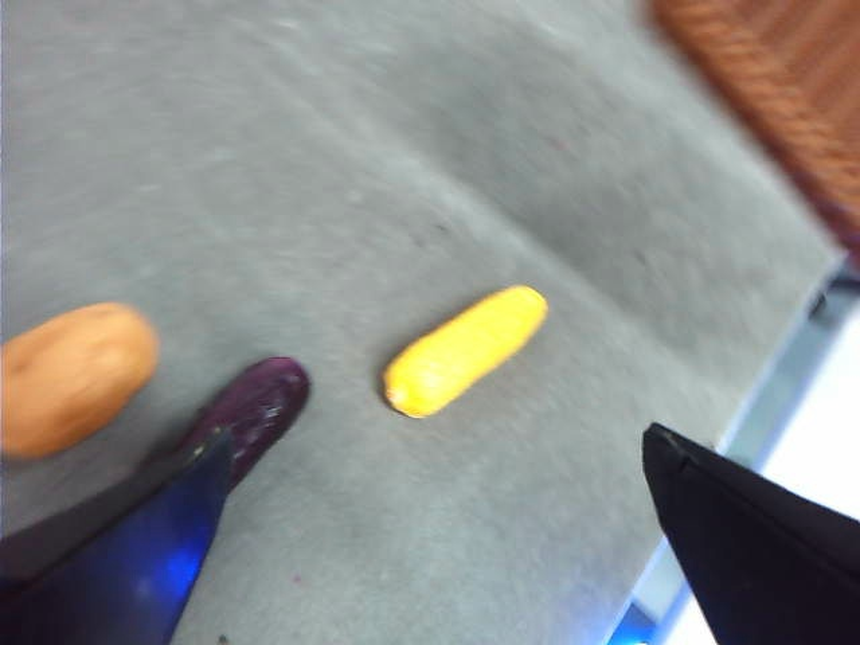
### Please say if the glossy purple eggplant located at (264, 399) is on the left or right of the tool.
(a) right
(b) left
(b)

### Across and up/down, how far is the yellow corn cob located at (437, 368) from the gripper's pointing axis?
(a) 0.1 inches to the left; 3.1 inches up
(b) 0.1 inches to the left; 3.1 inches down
(b)

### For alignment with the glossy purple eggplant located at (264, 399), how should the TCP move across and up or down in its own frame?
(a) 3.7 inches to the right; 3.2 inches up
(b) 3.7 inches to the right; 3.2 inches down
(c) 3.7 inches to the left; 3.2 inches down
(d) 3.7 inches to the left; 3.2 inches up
(c)

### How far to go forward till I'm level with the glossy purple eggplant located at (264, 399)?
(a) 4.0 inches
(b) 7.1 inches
(b)

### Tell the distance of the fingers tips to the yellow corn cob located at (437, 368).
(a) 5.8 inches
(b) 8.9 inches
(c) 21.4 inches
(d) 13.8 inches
(b)

